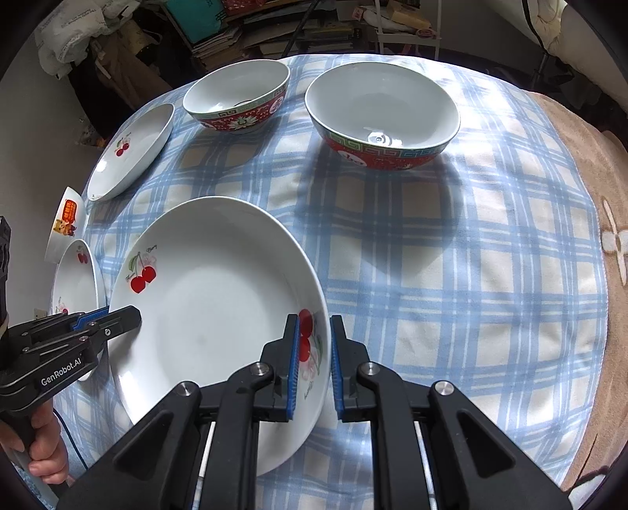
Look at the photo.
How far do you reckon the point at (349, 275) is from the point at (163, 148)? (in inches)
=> 11.5 inches
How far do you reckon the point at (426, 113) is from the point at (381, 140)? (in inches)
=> 1.9 inches
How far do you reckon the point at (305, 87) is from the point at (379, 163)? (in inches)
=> 6.2 inches
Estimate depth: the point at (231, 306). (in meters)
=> 0.151 meters
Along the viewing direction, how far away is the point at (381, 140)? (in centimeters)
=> 18.3 centimeters
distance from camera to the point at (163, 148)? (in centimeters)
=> 25.3 centimeters
